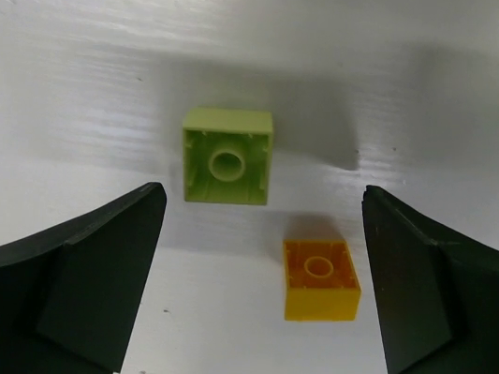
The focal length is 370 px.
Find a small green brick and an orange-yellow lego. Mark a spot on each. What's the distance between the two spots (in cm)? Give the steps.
Small green brick: at (227, 143), depth ≈ 13.4 cm
Orange-yellow lego: at (321, 279), depth ≈ 15.9 cm
Offset across the image ≈ 6.9 cm
Depth offset = 15.9 - 13.4 = 2.5 cm
Straight-line distance = √(offset across the image² + depth offset²) = √(6.9² + 2.5²) = 7.3 cm
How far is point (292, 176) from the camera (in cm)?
16.2
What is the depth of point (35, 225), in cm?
16.9
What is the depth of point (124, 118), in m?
0.147
